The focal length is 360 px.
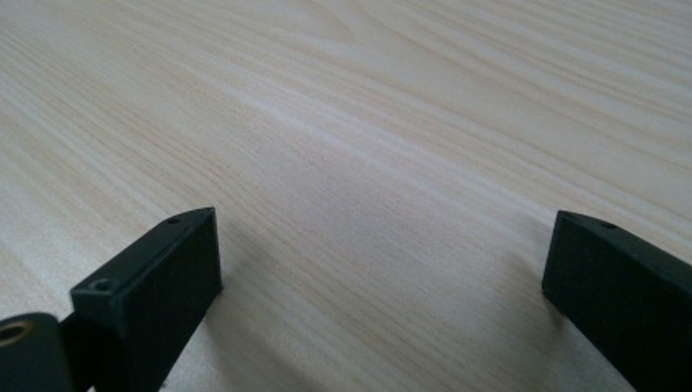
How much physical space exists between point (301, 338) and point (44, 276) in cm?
7.7

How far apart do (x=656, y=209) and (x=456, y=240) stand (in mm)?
64

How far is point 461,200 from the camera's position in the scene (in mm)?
111

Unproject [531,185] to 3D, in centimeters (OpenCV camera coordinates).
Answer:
(6.0, -0.3, 11.4)

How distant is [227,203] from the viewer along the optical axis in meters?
0.11

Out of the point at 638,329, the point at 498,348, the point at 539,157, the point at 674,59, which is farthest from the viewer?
the point at 674,59

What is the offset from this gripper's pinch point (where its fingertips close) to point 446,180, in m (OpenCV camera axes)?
(0.024, -0.011, 0.002)

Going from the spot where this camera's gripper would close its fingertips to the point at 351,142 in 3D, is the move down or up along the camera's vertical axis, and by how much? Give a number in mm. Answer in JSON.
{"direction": "up", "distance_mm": 25}

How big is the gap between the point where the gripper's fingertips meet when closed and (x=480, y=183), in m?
0.04

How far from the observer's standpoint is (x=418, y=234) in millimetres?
106

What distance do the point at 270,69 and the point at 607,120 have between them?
0.412 ft

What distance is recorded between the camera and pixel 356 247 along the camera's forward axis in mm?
105

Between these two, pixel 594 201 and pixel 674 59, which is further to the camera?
pixel 674 59

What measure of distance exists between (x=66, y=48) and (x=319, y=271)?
141 mm

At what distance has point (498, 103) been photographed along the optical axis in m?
0.13

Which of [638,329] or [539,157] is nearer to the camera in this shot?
[638,329]

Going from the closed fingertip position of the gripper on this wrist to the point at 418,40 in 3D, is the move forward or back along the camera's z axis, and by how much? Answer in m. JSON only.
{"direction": "forward", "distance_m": 0.033}

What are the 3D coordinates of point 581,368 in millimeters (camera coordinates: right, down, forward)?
(60, 44, 89)

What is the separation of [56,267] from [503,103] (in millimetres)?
155

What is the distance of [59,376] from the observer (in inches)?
1.72

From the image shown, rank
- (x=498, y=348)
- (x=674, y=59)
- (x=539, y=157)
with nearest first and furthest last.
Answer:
1. (x=498, y=348)
2. (x=539, y=157)
3. (x=674, y=59)

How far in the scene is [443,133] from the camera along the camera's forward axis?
0.405ft

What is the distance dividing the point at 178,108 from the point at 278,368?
0.314 feet

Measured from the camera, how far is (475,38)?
0.15 metres

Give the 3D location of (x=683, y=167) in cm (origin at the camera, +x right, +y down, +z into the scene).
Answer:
(11.1, -0.9, 11.6)

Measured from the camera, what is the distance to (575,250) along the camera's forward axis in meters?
0.07

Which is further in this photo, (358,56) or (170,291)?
(358,56)
